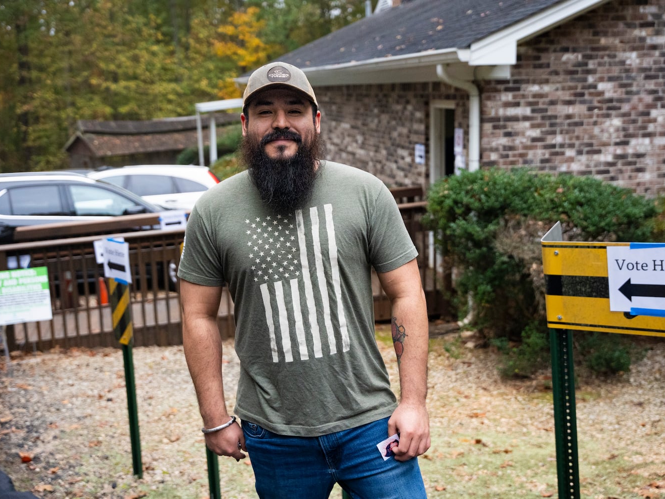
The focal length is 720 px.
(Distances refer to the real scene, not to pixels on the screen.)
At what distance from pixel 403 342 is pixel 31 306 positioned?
496 centimetres

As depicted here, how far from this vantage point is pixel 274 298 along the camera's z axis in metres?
2.25

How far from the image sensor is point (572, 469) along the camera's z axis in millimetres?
2830

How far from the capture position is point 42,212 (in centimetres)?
981

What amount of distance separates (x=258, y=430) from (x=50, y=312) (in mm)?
4629

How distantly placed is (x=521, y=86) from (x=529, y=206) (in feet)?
7.16

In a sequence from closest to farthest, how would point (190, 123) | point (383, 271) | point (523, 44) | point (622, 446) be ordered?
point (383, 271)
point (622, 446)
point (523, 44)
point (190, 123)

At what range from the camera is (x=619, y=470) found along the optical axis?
4.24m

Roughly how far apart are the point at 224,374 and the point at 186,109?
31.1 m

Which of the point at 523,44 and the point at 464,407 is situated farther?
the point at 523,44

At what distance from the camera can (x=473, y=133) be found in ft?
25.1

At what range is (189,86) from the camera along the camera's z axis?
35903 millimetres

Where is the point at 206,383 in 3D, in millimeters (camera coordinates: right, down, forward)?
(-416, 443, 2369)

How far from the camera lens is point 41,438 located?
16.9 ft

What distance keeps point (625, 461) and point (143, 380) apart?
4132 millimetres

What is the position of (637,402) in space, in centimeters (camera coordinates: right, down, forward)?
(230, 116, 540)

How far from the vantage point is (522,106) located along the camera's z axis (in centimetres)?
772

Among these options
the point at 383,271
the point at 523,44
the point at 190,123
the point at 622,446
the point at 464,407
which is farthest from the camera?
the point at 190,123

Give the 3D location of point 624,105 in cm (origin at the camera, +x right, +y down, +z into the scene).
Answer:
(325, -160, 797)

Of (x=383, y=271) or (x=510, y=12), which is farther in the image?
(x=510, y=12)

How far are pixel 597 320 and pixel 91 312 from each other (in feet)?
22.7

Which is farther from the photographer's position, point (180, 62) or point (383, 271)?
point (180, 62)

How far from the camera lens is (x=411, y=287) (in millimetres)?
2288
